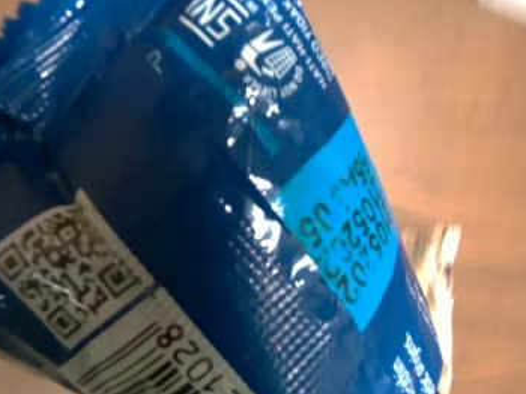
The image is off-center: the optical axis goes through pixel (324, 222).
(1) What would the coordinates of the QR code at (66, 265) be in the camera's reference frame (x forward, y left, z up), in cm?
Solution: 5.3, 2.8, -0.5
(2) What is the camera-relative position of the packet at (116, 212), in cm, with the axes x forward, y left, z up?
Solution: 5.3, 2.2, 0.1
